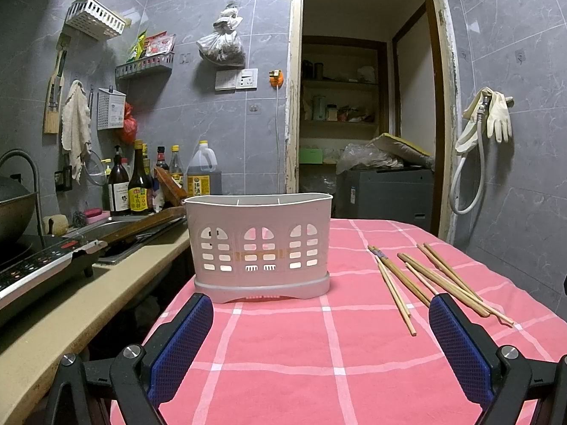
- The basket less wide than 370 mm? Reply YES or NO.
- YES
- What depth does the camera see the basket at?
- About 299 mm
- How far off is the basket near (259,249) from the chopsticks near (427,279)?
- About 254 mm
